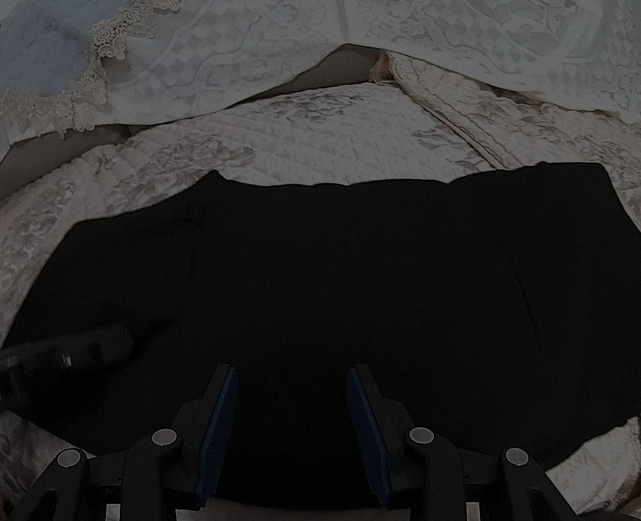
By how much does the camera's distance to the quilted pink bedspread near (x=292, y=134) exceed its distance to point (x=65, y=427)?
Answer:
I'd say 22.5cm.
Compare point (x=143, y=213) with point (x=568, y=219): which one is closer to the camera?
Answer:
Should be point (x=568, y=219).
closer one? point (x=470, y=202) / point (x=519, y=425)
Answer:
It's point (x=519, y=425).
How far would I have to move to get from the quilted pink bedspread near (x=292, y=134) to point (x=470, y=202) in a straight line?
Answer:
Looks like 23.2cm.
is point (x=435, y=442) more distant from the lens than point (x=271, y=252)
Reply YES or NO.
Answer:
NO
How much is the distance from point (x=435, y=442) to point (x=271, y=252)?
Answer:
I get 14.6cm.
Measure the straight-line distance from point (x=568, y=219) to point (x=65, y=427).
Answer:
The distance is about 32.1cm.
